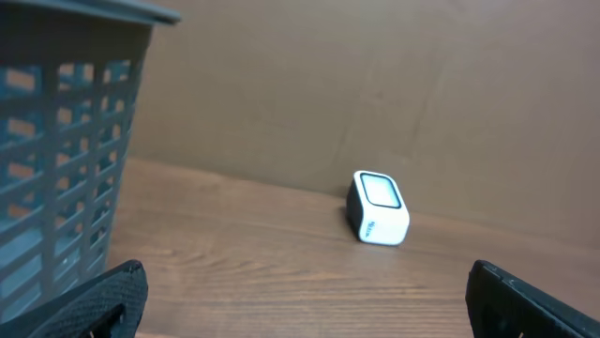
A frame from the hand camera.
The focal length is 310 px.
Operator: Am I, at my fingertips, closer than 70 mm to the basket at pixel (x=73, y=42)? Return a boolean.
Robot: false
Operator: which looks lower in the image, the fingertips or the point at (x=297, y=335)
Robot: the point at (x=297, y=335)
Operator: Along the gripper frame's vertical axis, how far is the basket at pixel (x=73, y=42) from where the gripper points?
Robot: 63 mm up
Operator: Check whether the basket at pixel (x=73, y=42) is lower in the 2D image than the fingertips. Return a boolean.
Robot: false
